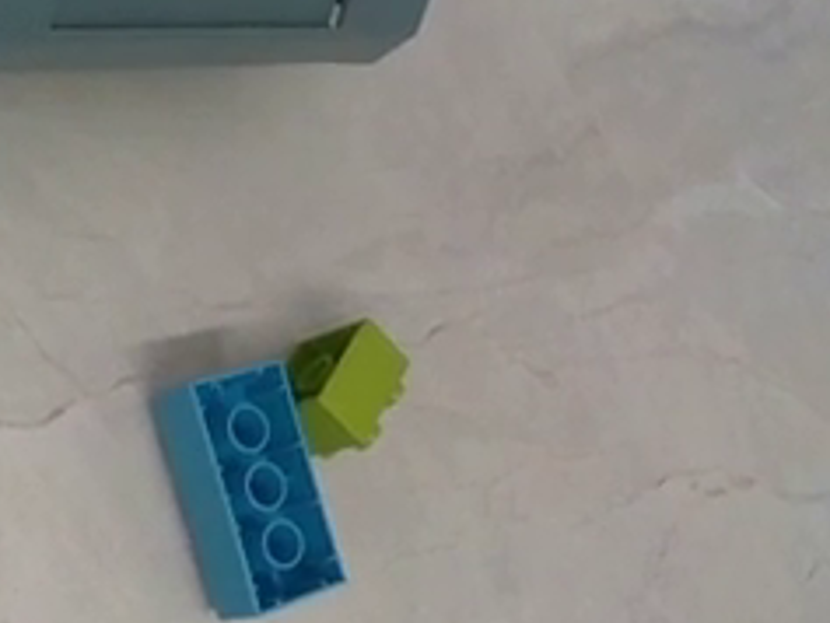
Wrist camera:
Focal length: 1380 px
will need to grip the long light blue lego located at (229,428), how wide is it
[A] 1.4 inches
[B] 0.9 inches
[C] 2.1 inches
A
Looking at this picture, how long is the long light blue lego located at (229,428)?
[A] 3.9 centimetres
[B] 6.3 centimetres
B
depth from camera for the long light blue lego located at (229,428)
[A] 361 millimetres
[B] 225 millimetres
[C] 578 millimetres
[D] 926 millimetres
A
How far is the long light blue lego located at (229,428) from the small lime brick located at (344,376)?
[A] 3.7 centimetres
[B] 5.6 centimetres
A
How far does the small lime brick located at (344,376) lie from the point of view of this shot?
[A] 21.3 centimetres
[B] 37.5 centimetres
B
